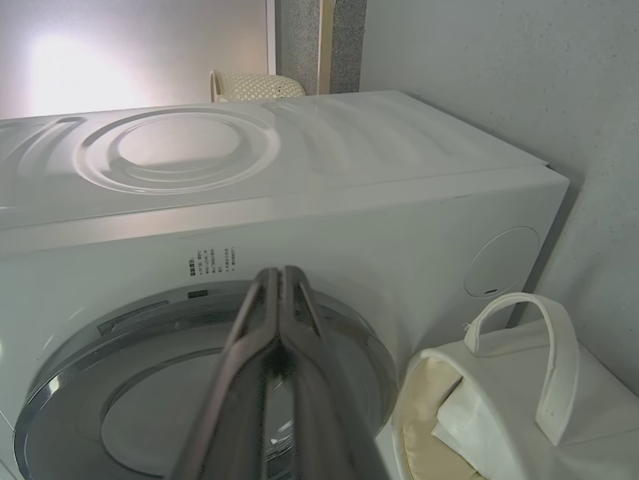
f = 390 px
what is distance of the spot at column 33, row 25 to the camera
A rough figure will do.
about 953 millimetres
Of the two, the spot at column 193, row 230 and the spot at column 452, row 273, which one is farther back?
the spot at column 452, row 273
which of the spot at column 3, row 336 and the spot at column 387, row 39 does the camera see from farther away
the spot at column 387, row 39
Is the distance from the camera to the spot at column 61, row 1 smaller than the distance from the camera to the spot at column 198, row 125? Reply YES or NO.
NO
